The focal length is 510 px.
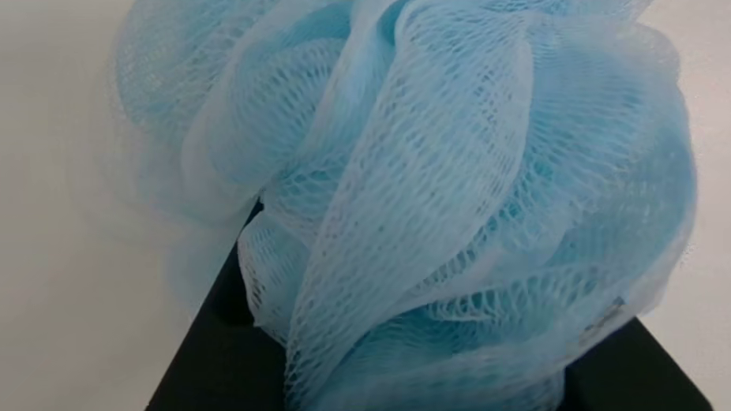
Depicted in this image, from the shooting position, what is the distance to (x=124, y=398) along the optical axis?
0.198 meters

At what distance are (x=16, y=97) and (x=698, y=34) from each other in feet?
0.763

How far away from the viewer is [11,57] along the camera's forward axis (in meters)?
0.174

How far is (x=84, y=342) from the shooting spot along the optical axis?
0.194m

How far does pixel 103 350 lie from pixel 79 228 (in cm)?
4.9

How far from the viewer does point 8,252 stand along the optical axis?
7.42 inches

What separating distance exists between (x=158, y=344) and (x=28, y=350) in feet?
0.176

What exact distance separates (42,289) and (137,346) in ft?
0.140

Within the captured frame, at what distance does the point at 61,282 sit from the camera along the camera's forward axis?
19.0 centimetres

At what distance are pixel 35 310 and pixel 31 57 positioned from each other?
95 millimetres

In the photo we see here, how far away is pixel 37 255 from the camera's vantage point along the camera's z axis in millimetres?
188

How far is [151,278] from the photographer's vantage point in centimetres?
18.8

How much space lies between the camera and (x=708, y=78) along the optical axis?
165mm

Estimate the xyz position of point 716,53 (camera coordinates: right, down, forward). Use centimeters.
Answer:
(11.2, -4.9, 16.3)

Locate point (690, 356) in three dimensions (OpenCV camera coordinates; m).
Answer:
(0.115, 0.053, 0.184)

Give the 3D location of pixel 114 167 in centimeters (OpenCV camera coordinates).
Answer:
(-9.0, -1.4, 17.8)

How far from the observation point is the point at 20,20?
6.74 inches

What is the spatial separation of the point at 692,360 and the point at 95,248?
22.0 centimetres
